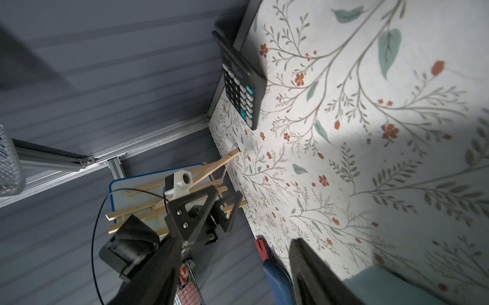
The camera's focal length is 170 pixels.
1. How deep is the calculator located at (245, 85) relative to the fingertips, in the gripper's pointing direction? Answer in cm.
About 23.0 cm
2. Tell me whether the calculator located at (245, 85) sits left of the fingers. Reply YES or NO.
NO
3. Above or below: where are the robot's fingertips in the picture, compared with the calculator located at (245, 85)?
Below
